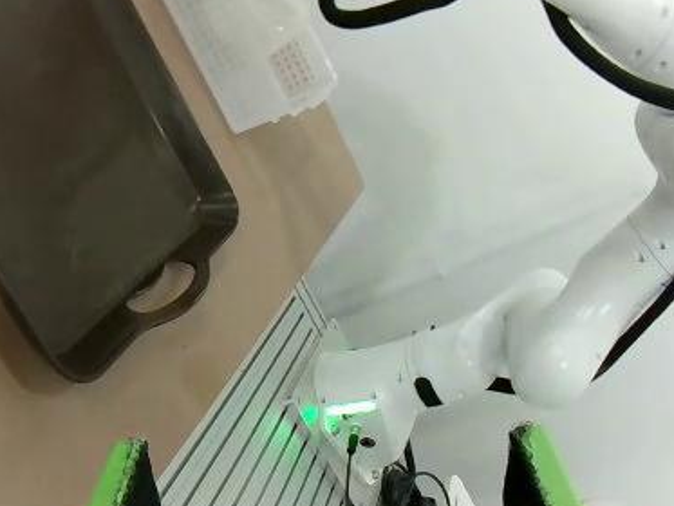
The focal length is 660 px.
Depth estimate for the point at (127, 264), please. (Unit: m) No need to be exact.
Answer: 0.47
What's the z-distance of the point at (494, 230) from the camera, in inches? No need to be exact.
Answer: 68
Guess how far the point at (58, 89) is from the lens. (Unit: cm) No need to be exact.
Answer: 45
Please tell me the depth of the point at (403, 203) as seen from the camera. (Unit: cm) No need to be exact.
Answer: 173
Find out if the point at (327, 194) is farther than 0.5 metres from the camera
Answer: Yes
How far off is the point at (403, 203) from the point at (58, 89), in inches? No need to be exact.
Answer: 53
